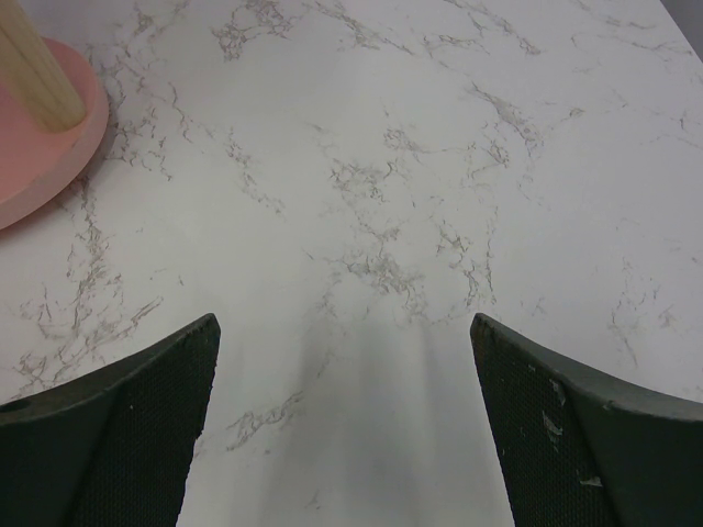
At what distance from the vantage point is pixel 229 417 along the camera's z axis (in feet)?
0.65

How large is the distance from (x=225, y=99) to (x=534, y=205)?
0.23 m

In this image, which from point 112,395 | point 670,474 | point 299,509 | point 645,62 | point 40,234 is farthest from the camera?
point 645,62

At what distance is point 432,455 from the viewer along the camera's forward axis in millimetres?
191

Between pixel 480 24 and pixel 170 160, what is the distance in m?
0.28

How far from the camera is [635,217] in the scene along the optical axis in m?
0.26

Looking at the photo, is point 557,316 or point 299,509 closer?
point 299,509

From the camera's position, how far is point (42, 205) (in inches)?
10.31

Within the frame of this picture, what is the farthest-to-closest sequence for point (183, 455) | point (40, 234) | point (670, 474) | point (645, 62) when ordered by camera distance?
point (645, 62) > point (40, 234) > point (183, 455) > point (670, 474)

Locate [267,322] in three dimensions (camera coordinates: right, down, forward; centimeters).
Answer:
(-4.3, 3.0, 22.3)

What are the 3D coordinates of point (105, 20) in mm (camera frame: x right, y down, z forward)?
(-208, -209, 363)

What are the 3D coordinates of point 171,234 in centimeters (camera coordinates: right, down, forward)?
(-10.4, -1.8, 25.2)

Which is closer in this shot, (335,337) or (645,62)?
(335,337)

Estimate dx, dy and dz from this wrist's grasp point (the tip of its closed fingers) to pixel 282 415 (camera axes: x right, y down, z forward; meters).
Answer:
(-0.029, 0.050, 0.051)

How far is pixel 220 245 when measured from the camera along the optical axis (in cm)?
24.8

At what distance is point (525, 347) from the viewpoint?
0.364 feet

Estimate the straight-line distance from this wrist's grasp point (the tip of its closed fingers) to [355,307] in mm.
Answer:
79

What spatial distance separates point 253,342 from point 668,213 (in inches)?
10.14

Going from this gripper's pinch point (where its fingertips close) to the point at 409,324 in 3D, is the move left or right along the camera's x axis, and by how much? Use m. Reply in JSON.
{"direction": "right", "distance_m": 0.033}

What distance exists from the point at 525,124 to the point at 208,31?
0.27 m

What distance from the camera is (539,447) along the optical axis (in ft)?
0.32

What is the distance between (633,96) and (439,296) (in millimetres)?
232

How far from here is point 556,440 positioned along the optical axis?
0.09m

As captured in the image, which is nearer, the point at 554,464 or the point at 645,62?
the point at 554,464

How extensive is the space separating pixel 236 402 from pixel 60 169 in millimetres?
169

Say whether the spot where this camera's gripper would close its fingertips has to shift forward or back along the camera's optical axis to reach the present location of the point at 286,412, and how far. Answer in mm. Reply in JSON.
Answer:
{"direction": "forward", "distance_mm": 51}

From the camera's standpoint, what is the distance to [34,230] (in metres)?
0.25
